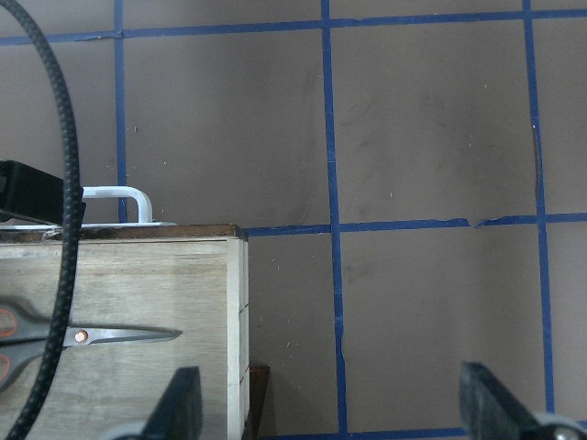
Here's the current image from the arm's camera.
Operator: So is the handle near (16,355) left of the fingers, or right of them?
Robot: Left
Operator: I need the approach-axis distance from the fingertips to the handle near (16,355).
Robot: 7.3 inches
